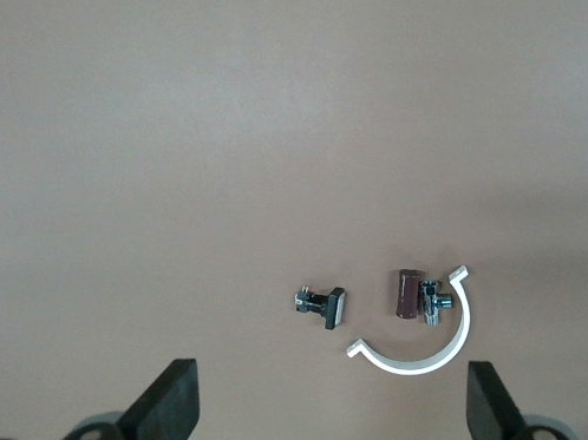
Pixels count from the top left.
How far is the brown cylinder located at <411, 278> in front of your fingers, counting only the direction they point? Give it in m. Digits only.
Answer:
0.430
In which direction and by how much should the end effector translate sideways to align with the brown cylinder located at <411, 278>? Give it in m.
Answer:
right: 0.075
